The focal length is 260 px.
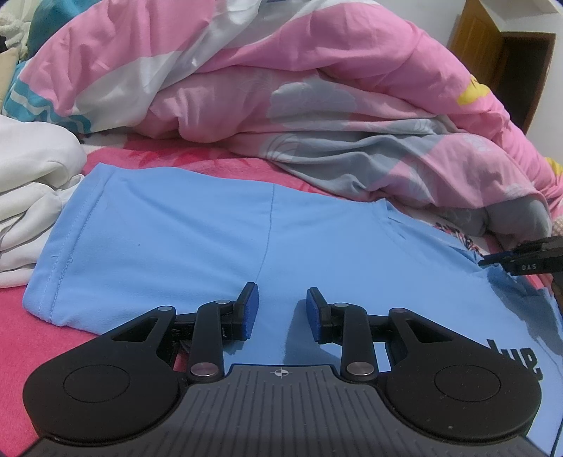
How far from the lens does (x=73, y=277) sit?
10.9 cm

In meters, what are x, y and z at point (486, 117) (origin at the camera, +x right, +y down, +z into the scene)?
(0.340, -0.190, 0.309)

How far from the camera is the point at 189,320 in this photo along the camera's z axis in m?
0.089

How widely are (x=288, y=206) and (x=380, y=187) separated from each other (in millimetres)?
135

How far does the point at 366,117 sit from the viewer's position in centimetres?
28.3

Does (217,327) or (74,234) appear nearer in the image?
(217,327)

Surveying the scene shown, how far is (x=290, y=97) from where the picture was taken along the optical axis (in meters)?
0.254

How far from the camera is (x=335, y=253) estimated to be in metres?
0.209

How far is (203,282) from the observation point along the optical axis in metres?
0.149

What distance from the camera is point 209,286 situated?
0.149 m

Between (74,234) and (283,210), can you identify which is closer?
(74,234)

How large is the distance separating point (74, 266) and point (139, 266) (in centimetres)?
4.1

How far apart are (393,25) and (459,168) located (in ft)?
0.685

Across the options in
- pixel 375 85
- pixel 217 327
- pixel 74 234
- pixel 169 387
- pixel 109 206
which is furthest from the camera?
pixel 375 85

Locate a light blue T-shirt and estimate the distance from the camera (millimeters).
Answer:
(197, 232), 178 millimeters

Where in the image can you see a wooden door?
(478, 44)

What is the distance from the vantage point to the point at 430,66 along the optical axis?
249mm

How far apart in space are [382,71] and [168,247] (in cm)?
28.4

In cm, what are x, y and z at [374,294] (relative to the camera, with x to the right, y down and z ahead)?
(6.5, 4.5, 17.7)
